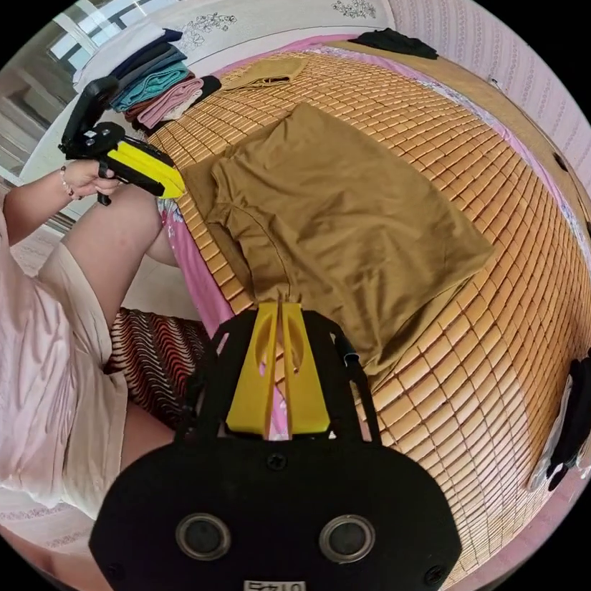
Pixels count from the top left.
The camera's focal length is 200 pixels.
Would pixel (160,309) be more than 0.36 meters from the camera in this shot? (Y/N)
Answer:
Y
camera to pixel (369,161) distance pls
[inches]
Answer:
roughly 10.5 inches
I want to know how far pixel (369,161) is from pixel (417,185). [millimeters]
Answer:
roughly 84 millimeters
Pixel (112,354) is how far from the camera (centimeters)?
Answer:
roughly 26.0 centimeters
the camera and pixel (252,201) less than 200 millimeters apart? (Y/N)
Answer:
N
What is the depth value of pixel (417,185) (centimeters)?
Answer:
roughly 24.6 centimeters
